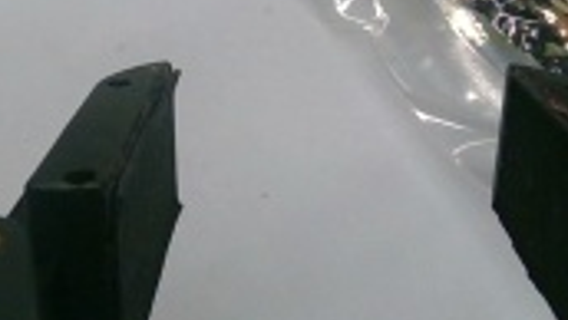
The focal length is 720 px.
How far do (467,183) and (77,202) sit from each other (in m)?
0.154

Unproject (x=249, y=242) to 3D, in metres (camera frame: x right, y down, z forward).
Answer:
(-0.009, 0.020, 0.177)

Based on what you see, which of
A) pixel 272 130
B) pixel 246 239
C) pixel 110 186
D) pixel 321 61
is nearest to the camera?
pixel 110 186

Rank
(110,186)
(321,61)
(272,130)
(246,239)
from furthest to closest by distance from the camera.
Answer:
(321,61) → (272,130) → (246,239) → (110,186)

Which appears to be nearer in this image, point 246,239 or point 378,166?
point 246,239

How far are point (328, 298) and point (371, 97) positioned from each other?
0.227ft

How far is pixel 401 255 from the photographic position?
0.186 meters

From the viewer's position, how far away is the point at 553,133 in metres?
0.085

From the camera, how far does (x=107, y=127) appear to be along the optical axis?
0.081 m

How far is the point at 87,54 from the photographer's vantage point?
0.653 ft

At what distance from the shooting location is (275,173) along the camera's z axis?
0.627 feet

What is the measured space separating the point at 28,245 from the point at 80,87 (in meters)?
0.131

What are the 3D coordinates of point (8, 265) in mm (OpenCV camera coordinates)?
(-24, 9, 64)

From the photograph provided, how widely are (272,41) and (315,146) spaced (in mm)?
41

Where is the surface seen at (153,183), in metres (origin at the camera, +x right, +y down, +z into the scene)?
(-0.016, 0.003, 0.089)

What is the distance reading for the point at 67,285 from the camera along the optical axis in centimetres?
7.4

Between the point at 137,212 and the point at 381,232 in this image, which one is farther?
the point at 381,232

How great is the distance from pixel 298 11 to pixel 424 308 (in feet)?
0.342

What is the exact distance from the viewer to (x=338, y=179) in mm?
196

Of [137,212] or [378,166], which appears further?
[378,166]

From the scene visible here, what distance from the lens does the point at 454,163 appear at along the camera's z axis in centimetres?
20.9

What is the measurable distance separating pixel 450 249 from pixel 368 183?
0.027 m

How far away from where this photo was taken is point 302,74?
0.708 feet
